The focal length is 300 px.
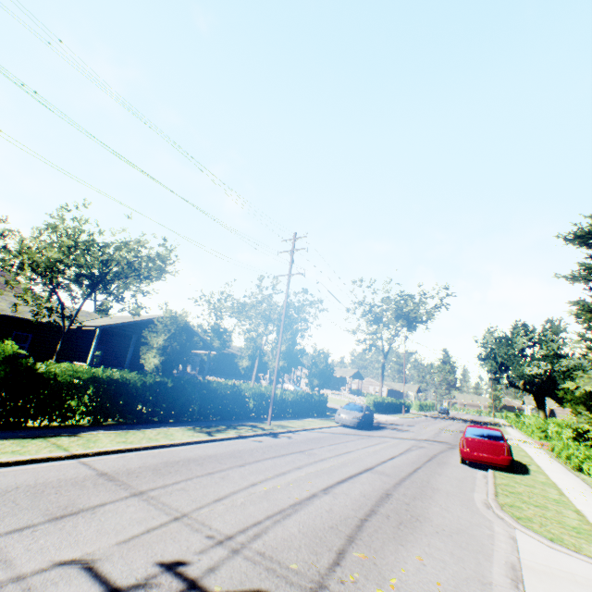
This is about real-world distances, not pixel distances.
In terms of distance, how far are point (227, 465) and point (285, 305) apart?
10.8 meters

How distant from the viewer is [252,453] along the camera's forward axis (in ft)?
33.2

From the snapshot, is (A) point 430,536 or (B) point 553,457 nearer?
(A) point 430,536

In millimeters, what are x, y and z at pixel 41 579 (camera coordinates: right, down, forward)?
(-2854, 3175, 3314)

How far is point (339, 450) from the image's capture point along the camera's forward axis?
41.2 feet

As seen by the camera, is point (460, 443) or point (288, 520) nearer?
point (288, 520)

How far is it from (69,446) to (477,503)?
1104 cm

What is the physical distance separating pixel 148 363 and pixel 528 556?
62.1 feet

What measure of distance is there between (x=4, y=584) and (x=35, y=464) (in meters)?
4.54

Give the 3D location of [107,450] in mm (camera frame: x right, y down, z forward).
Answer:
(-5167, 4228, 8125)

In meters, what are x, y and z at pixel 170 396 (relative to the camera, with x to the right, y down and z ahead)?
(-5.76, 4.61, 13.61)

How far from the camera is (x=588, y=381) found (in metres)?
11.9

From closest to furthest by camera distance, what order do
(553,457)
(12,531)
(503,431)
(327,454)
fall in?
(12,531)
(327,454)
(553,457)
(503,431)

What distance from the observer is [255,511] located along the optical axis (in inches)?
225

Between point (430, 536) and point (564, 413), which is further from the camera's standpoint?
point (564, 413)

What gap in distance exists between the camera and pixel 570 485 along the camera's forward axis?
1102 cm

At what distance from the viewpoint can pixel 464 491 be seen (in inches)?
349

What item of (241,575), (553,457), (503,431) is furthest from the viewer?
(503,431)

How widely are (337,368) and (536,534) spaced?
71822mm

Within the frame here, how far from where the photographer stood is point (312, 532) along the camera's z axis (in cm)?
514

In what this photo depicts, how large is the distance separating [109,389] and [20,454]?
4.71 metres

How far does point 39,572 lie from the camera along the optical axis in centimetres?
342

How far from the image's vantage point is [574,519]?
727 centimetres
